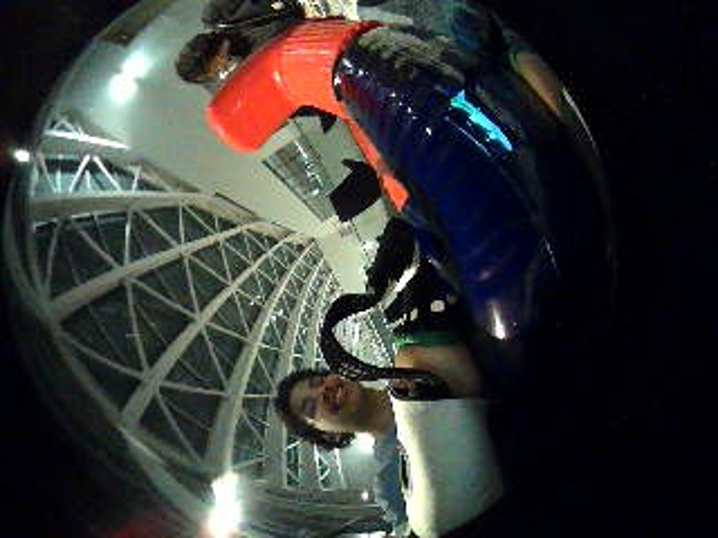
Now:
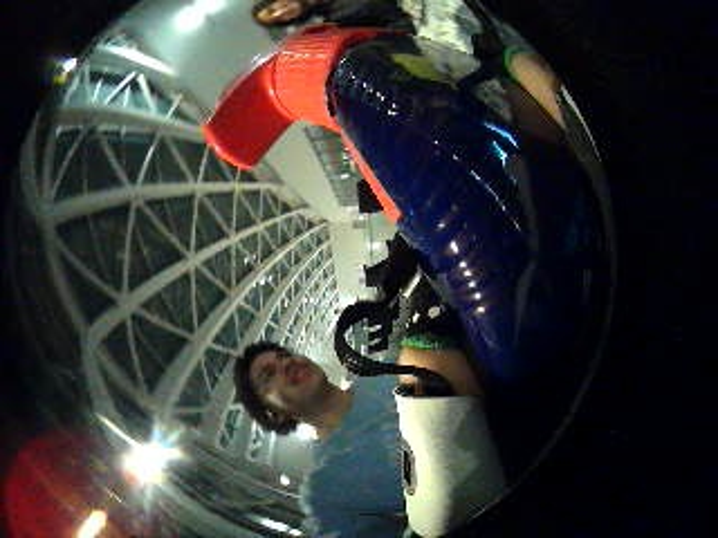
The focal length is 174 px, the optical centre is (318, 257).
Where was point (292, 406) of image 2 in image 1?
[344, 426]
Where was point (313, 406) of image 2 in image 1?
[361, 419]
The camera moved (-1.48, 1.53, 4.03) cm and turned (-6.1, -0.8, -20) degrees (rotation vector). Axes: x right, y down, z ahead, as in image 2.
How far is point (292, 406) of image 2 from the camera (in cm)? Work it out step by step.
Match in image 1: (344, 426)
Lens distortion: too large to triangulate
Depth ≈ 34.9 cm
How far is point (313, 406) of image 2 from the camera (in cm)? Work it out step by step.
Match in image 1: (361, 419)
Lens distortion: too large to triangulate
Depth ≈ 35.4 cm
